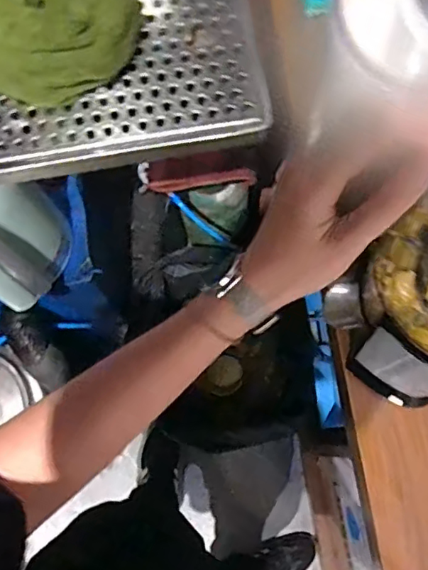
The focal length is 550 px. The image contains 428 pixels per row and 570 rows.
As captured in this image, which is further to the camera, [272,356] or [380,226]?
[272,356]

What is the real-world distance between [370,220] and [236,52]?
8.44 inches

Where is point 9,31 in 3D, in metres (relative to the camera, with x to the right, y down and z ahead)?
(-0.138, -0.170, 0.396)

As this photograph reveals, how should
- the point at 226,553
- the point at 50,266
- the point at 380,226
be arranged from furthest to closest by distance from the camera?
1. the point at 226,553
2. the point at 50,266
3. the point at 380,226

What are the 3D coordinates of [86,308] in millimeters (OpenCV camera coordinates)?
(-218, 42, 957)

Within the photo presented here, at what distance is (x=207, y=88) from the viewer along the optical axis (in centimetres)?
44.7

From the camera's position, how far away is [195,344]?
34.4cm

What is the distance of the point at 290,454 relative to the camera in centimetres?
129.5

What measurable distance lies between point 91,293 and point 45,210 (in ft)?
0.76

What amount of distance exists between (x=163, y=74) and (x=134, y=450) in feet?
3.42

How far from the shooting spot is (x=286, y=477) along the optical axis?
1.28 m

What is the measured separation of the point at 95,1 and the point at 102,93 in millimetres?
62

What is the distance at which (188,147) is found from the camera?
1.475ft

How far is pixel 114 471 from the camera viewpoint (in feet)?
4.25

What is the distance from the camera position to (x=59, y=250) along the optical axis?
786 millimetres

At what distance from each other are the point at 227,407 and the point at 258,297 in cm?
80.9

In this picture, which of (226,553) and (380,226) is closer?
(380,226)

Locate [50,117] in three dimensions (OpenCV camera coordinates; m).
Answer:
(-0.126, -0.128, 0.443)

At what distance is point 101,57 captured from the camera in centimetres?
41.9

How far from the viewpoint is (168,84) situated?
44.4 centimetres

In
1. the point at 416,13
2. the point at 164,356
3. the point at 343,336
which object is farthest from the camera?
the point at 343,336

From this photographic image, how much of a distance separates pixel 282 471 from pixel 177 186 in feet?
2.55

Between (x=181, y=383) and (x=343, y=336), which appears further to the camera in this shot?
(x=343, y=336)
